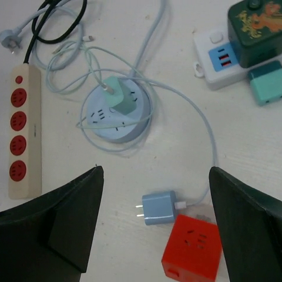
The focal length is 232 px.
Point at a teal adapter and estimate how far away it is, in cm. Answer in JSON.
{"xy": [269, 87], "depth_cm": 28.8}
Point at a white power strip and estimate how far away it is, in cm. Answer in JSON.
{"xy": [218, 55], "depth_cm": 30.9}
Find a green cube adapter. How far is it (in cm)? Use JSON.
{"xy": [259, 29], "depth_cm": 24.0}
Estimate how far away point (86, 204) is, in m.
0.115
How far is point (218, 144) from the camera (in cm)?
32.3
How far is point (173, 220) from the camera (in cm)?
30.2
